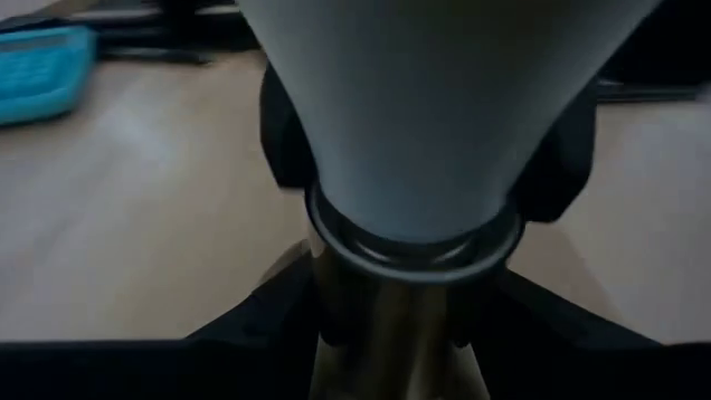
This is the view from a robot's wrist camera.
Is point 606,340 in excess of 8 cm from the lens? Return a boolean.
False

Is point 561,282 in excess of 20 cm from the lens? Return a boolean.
False

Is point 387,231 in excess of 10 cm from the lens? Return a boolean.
False

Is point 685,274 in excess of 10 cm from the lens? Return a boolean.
True

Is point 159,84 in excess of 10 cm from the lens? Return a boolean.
True

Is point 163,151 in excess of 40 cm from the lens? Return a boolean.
False

